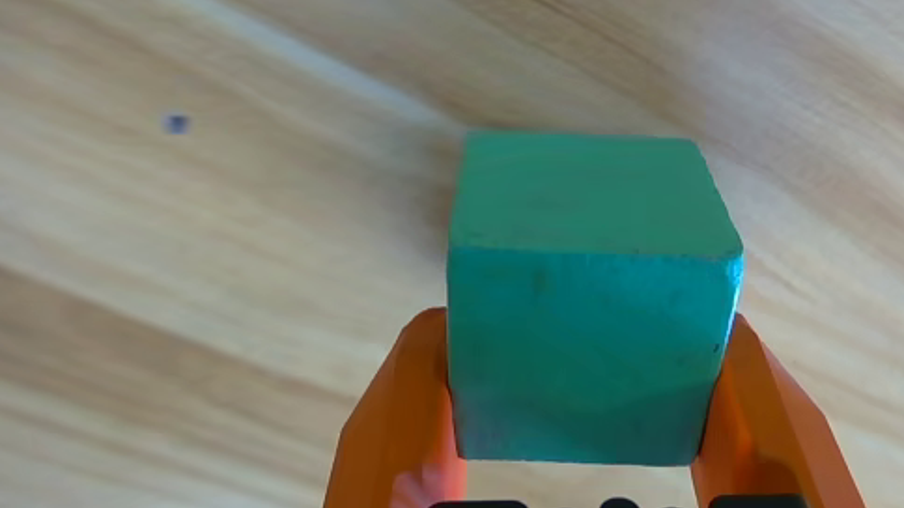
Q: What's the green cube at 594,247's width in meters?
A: roughly 0.039 meters
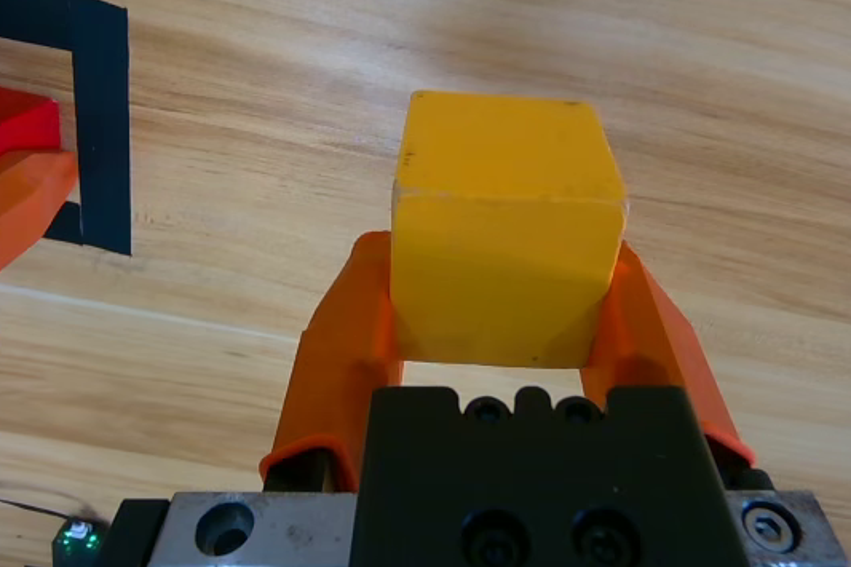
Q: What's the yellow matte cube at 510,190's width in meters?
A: roughly 0.041 meters
